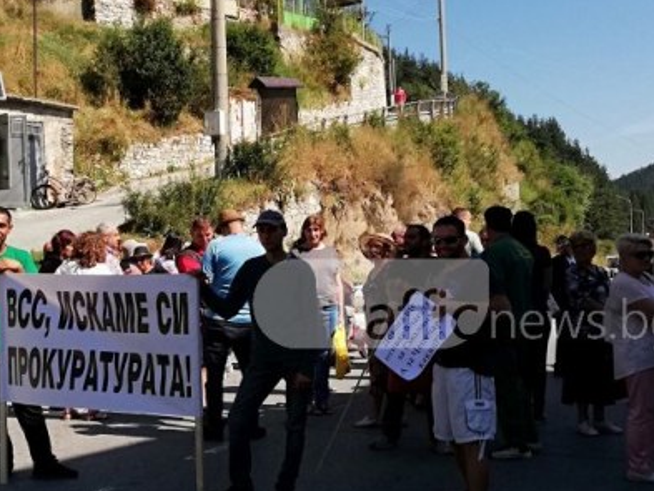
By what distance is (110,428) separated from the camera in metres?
9.42

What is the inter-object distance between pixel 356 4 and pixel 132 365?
5695cm

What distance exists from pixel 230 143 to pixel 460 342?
26159mm

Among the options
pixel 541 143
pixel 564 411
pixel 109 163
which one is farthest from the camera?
pixel 541 143

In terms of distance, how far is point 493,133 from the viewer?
44906 millimetres

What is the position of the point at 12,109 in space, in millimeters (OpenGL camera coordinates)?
(-8655, 3757, -26811)

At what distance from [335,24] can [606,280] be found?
4369 centimetres

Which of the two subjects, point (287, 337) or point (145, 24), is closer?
point (287, 337)

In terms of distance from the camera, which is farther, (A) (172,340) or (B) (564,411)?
(B) (564,411)

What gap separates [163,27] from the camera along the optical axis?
1491 inches

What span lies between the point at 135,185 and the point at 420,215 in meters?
9.53

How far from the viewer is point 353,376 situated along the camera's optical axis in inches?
532

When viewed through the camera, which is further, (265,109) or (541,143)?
(541,143)

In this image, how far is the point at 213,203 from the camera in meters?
24.0

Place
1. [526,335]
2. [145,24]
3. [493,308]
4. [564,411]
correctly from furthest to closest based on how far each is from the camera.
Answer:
[145,24] → [564,411] → [526,335] → [493,308]

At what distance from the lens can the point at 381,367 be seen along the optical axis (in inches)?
352

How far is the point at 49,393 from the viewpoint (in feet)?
22.4

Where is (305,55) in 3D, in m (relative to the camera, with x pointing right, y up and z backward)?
(-1.12, 9.42, -49.59)

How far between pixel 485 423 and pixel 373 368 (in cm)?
350

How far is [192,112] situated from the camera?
37986mm

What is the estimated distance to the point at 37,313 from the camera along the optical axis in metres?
6.93

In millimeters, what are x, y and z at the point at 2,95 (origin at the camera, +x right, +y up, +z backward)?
(-8514, 3931, -25558)

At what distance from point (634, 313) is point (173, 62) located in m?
31.6
